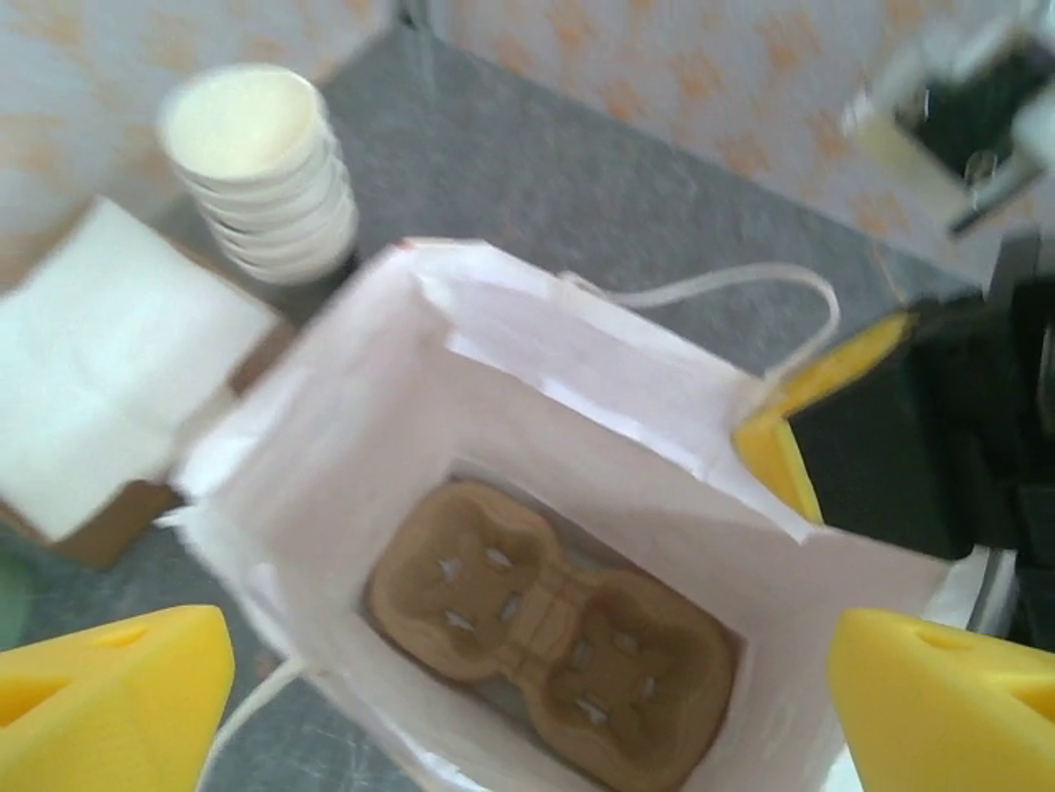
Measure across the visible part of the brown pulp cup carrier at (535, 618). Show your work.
Actual size ≈ 21.1 cm
Opposite edges: (401, 529), (713, 737)
Apparent size = √((713 - 401)² + (737 - 529)²) = 375 px
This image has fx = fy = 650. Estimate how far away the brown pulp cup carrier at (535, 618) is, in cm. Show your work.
Distance from the camera = focal length × actual size / apparent size = 650 × 21.1 / 375 = 36.6 cm
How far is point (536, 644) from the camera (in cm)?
37.4
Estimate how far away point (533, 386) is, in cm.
26.6
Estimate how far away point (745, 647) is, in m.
0.361
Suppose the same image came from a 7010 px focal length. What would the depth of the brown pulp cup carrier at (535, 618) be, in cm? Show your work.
Distance from the camera = focal length × actual size / apparent size = 7010 × 21.1 / 375 = 394.4 cm
